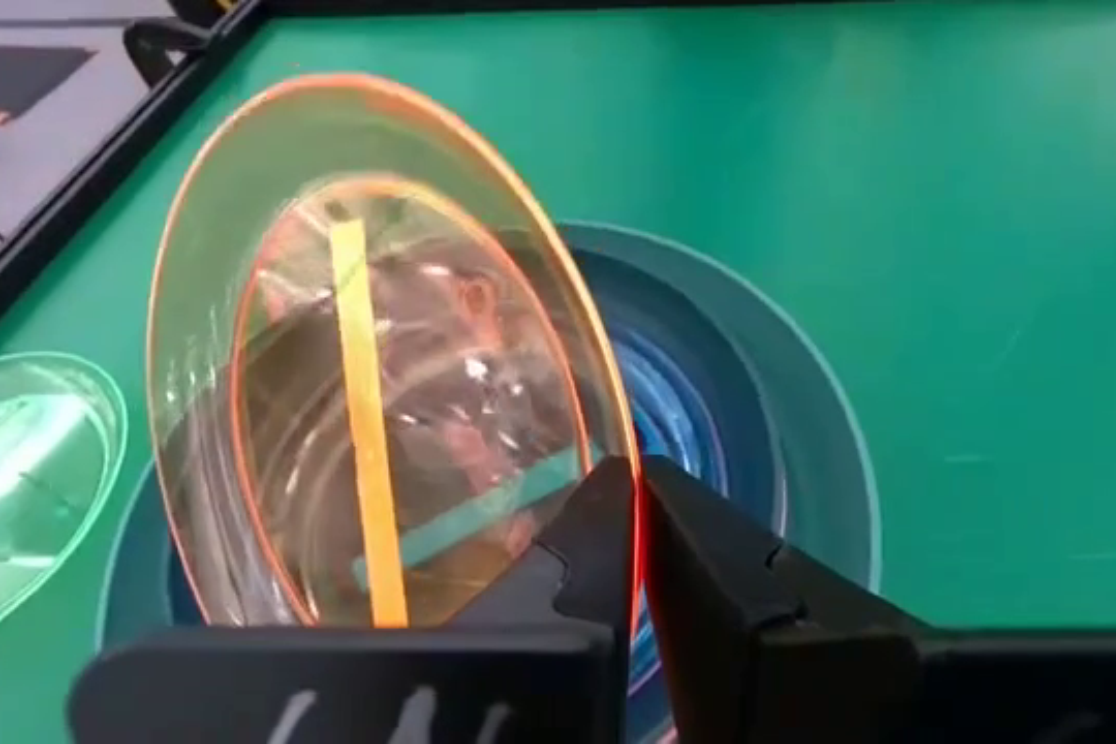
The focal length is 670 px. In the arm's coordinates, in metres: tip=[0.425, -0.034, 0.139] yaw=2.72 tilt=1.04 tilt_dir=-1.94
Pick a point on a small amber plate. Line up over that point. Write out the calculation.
Small amber plate: pixel (381, 373)
Spot straight below the gripper: (641, 707)
Error right in the image ≈ -0.048 m
Error up in the image ≈ 0.030 m
Image right, in the arm's axes = (cos(yaw), sin(yaw)) = (cos(2.72), sin(2.72)) = (-0.912, 0.409)
Image up, in the arm's axes = (-sin(yaw), cos(yaw)) = (-0.409, -0.912)
Move = error right · image right + error up · image up = -0.048 · (-0.912, 0.409) + 0.030 · (-0.409, -0.912) = (0.032, -0.047) m
New position = tip + move = (0.425, -0.034) + (0.032, -0.047) = (0.457, -0.081) m
Length of the move = √(0.032² + (-0.047)²) = 0.057 m
Lined up before the move (within 0.02 m)? 0.057 ≥ 0.02, so no
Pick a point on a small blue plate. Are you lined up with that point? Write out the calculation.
Small blue plate: pixel (699, 416)
Spot straight below the gripper: (641, 707)
Error right in the image ≈ 0.024 m
Error up in the image ≈ 0.073 m
Image right, in the arm's axes = (cos(yaw), sin(yaw)) = (cos(2.72), sin(2.72)) = (-0.912, 0.409)
Image up, in the arm's axes = (-sin(yaw), cos(yaw)) = (-0.409, -0.912)
Move = error right · image right + error up · image up = 0.024 · (-0.912, 0.409) + 0.073 · (-0.409, -0.912) = (-0.052, -0.057) m
New position = tip + move = (0.425, -0.034) + (-0.052, -0.057) = (0.373, -0.091) m
Length of the move = √((-0.052)² + (-0.057)²) = 0.077 m
Lined up (within 0.02 m)? 0.077 ≥ 0.02, so no
